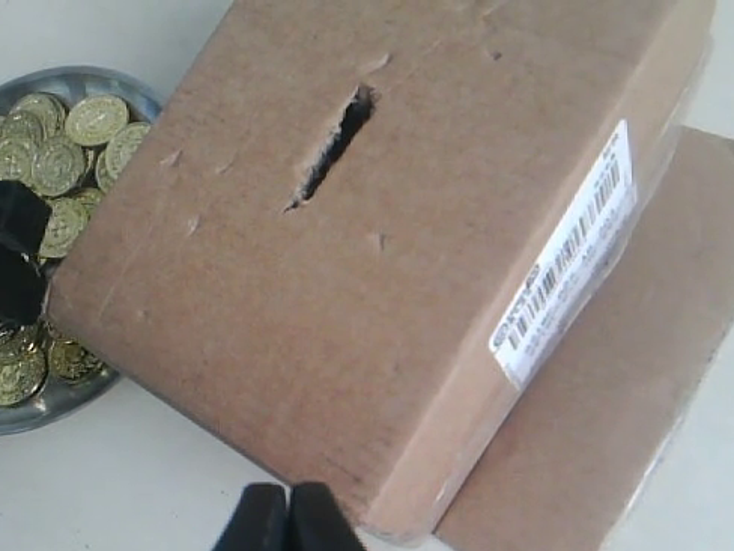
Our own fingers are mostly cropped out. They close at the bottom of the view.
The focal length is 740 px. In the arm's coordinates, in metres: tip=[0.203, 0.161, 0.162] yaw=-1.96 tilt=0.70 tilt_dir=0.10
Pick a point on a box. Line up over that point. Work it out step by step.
Box: at (321, 259)
Where the gripper would land: (398, 528)
Error right in the picture ≈ -0.018 m
Error up in the picture ≈ 0.075 m
Picture right, in the arm's axes = (cos(yaw), sin(yaw)) = (cos(-1.96), sin(-1.96)) = (-0.379, -0.925)
Picture up, in the arm's axes = (-sin(yaw), cos(yaw)) = (0.925, -0.379)
Move = error right × picture right + error up × picture up = -0.018 × (-0.379, -0.925) + 0.075 × (0.925, -0.379) = (0.076, -0.012) m
New position = tip + move = (0.203, 0.161) + (0.076, -0.012) = (0.279, 0.149) m
Distance to move = √(0.076² + (-0.012)²) = 0.077 m
Lined up before moving (within 0.02 m)? 0.077 ≥ 0.02, so no
